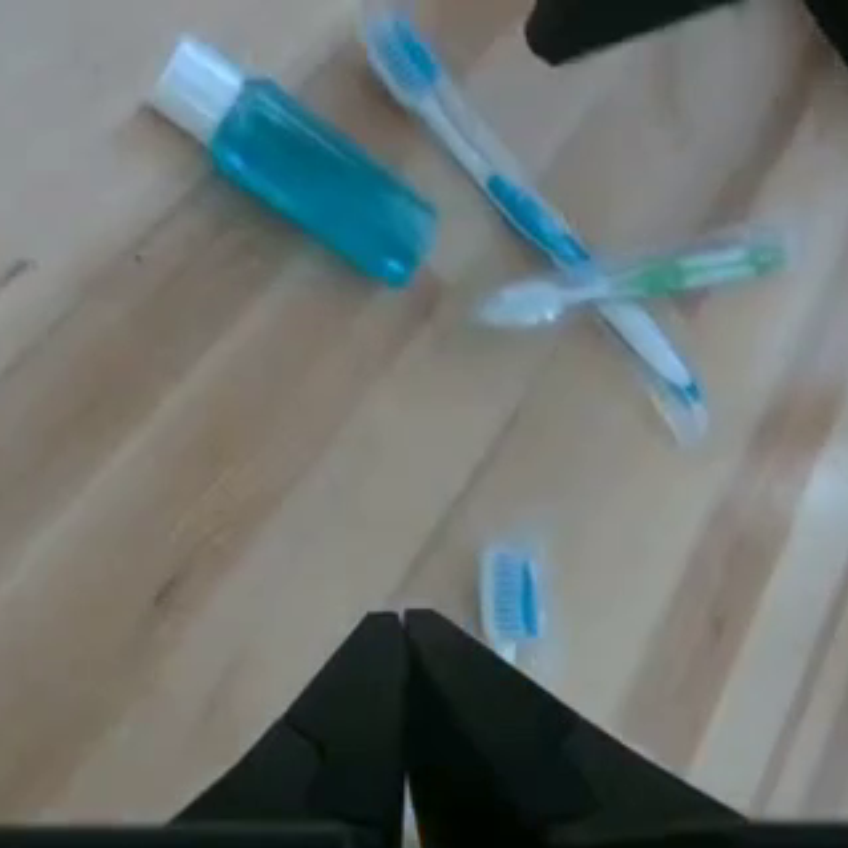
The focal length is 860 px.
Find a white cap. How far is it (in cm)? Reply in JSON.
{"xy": [198, 91], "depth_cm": 23.6}
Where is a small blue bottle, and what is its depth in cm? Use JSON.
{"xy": [285, 155], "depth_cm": 24.5}
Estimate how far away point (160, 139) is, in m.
0.247
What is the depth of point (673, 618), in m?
0.312
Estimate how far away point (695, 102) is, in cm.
37.1
